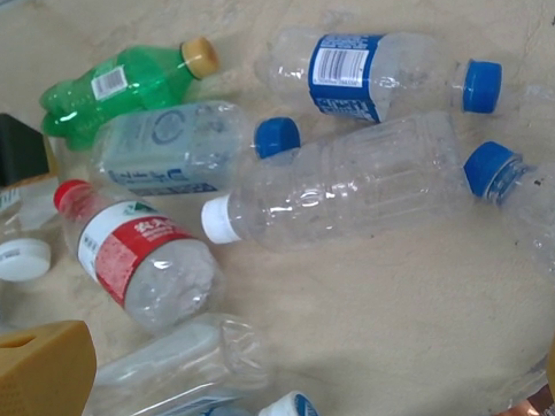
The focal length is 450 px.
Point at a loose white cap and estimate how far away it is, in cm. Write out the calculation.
Pixel: (21, 260)
Endpoints: (21, 238), (21, 280)
Span in pixels = 280 - 238 = 42 px
Real span ~ 3.5 cm
Distance from the camera = focal length * real span / span in pixels = 450 * 3.5 / 42 = 37.5 cm
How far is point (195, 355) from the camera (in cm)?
24.0
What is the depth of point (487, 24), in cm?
31.4
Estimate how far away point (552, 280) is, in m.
0.210
